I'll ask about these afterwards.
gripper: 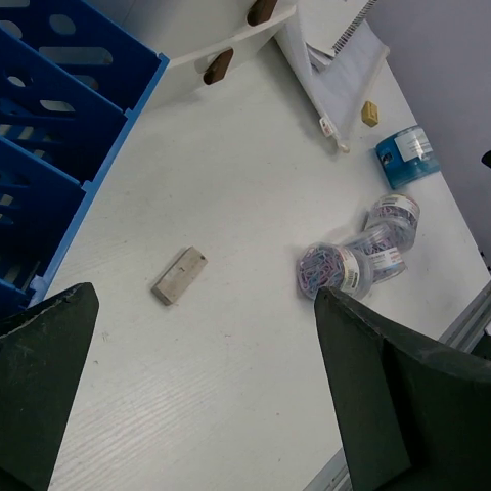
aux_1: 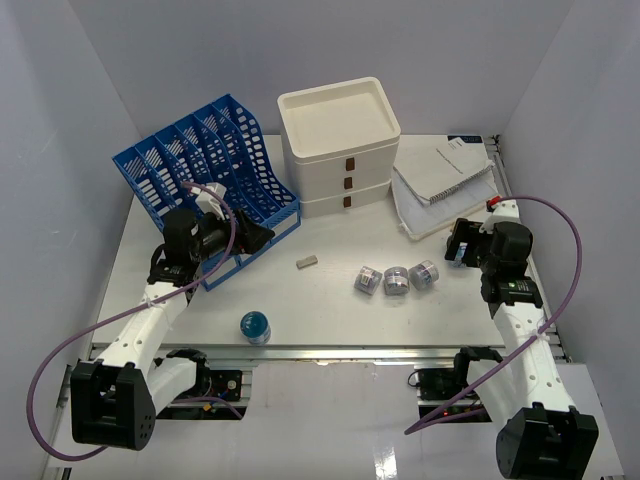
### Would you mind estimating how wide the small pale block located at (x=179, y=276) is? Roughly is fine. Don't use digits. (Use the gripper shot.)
Two centimetres.

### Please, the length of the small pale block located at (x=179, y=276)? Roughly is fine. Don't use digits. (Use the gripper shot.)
Six centimetres.

